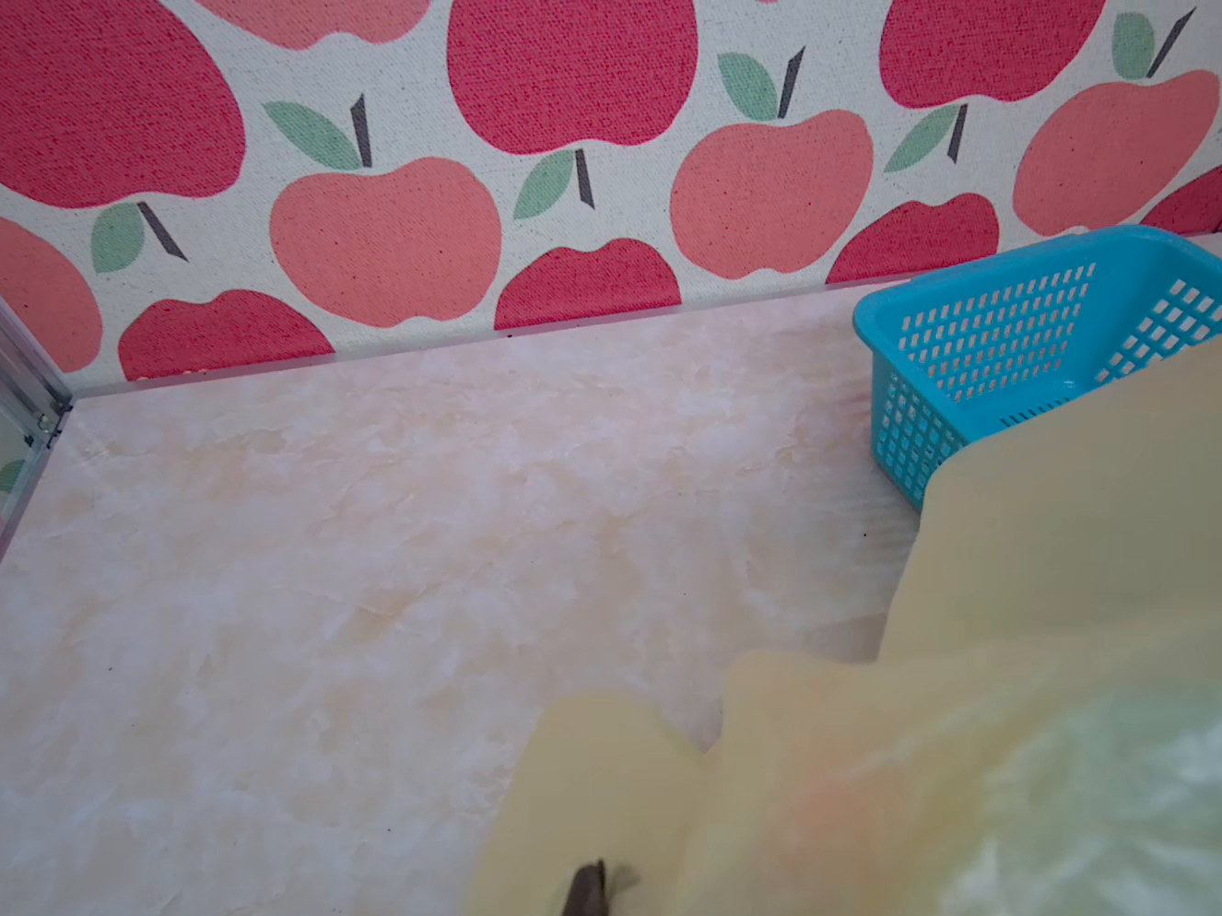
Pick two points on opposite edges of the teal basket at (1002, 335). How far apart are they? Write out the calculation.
Actual size ~ 25.5 cm
Edges: (872, 413), (1188, 242)
Size in pixels = sqrt((1188 - 872)**2 + (413 - 242)**2) = 359 px
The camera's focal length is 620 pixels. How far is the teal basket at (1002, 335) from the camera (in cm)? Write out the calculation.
Depth = focal length * actual size / size in pixels = 620 * 25.5 / 359 = 44.0 cm
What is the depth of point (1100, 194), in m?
0.621
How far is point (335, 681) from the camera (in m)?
0.377
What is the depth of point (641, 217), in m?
0.554
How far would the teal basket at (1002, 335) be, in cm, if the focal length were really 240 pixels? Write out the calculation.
Depth = focal length * actual size / size in pixels = 240 * 25.5 / 359 = 17.0 cm
